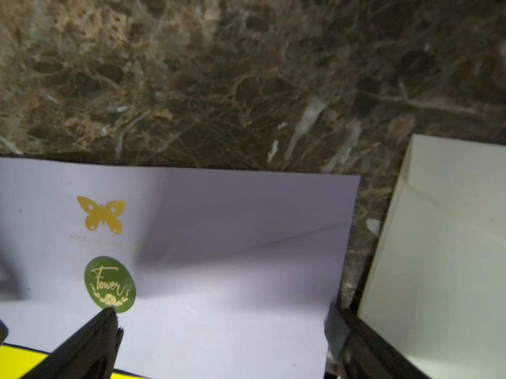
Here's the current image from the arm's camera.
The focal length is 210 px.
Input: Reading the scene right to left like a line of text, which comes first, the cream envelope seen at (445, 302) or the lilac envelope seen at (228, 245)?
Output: the cream envelope
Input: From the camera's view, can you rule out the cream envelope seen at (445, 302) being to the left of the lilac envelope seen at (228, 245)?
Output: yes
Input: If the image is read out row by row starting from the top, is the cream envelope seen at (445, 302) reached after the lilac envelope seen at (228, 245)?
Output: yes
